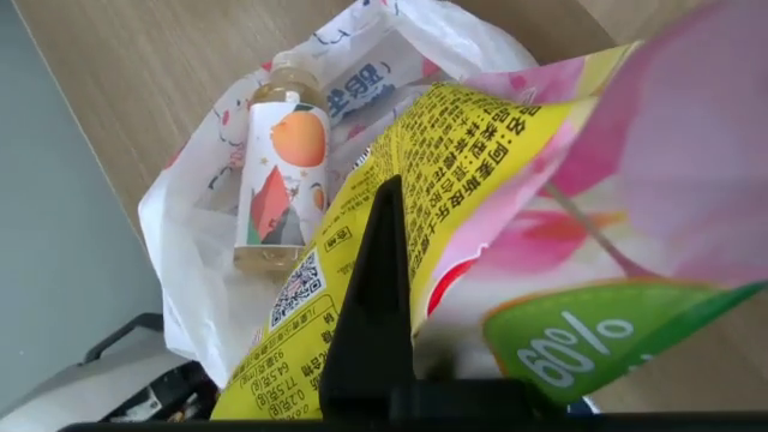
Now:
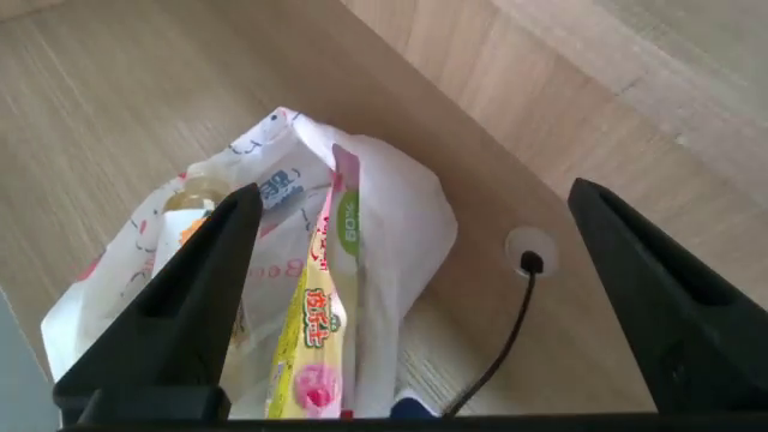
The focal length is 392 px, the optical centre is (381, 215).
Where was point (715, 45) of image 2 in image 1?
out of view
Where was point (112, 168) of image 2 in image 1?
[194, 54]
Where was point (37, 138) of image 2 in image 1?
[122, 18]
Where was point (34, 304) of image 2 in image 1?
[130, 187]
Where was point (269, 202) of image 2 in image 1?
[358, 101]
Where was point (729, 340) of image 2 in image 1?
on the gripper
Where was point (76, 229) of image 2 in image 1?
[163, 117]
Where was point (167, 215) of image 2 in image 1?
[254, 108]
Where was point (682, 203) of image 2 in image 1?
out of view
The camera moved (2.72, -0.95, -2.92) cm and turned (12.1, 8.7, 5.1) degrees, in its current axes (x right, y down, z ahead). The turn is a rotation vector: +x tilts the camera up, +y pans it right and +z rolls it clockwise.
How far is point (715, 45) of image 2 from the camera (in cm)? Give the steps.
Match in image 1: out of view, so can't triangulate
Estimated depth ≈ 14.4 cm
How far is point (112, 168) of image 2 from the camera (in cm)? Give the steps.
Match in image 1: (194, 54)
Lens distortion: small
With the camera's turn undone = (194, 54) rotated by (-12.1, -8.7, -5.1) degrees = (118, 154)
Disparity in y = 154 - 168 = -14 px
Pixels from centre = 154 - 215 = -61 px
Depth = (focal length * move down - pixels from centre * move ahead) / disparity = (392 * (-0.95) - (-61) * (-2.92)) / (-14) = (-372.4 - 178.12) / (-14) = -550.52 / (-14) = 39.3 cm
